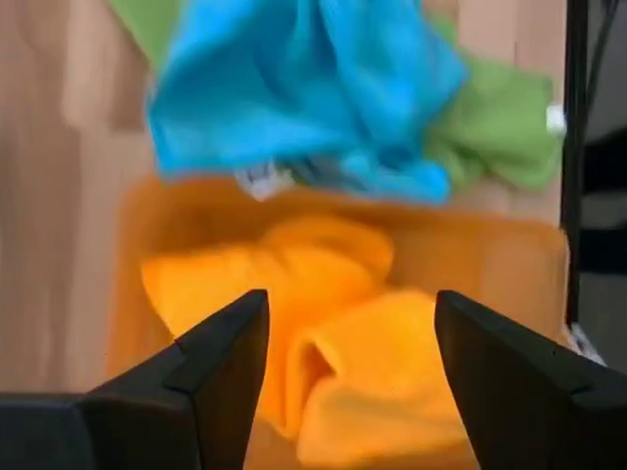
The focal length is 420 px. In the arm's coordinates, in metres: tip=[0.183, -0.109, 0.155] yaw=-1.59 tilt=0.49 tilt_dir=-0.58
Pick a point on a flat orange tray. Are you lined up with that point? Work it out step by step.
Flat orange tray: at (135, 263)
Spot straight below the gripper: (278, 289)
Error right in the picture ≈ -0.077 m
Error up in the picture ≈ 0.015 m
Picture right, in the arm's axes = (cos(yaw), sin(yaw)) = (cos(-1.59), sin(-1.59)) = (-0.019, -1.000)
Picture up, in the arm's axes = (-sin(yaw), cos(yaw)) = (1.000, -0.019)
Move = error right × picture right + error up × picture up = -0.077 × (-0.019, -1.000) + 0.015 × (1.000, -0.019) = (0.016, 0.077) m
Target = tip + move = (0.183, -0.109) + (0.016, 0.077) = (0.199, -0.032) m
Distance to move = √(0.016² + 0.077²) = 0.079 m
Lined up (within 0.02 m)? 0.079 ≥ 0.02, so no
